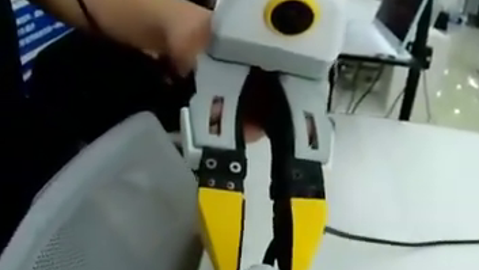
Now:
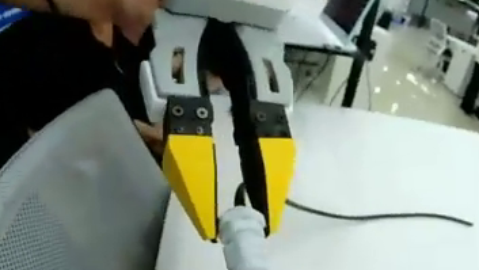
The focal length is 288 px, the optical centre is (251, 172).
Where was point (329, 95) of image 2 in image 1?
[389, 101]
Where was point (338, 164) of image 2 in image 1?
[393, 184]
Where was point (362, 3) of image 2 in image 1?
[415, 7]
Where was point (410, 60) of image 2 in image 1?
[469, 62]
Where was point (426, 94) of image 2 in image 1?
out of view
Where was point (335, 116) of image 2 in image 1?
[392, 130]
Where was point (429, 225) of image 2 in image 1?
out of view
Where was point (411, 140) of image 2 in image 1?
[470, 155]
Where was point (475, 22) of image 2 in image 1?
out of view
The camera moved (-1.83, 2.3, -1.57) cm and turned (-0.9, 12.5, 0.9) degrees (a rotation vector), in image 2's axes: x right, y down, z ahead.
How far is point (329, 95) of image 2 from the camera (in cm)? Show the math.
In image 1: (389, 101)
Lens distortion: too large to triangulate
Depth ~ 215.2 cm
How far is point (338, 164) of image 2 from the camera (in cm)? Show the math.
In image 1: (393, 184)
Lens distortion: too large to triangulate
Depth ~ 48.1 cm
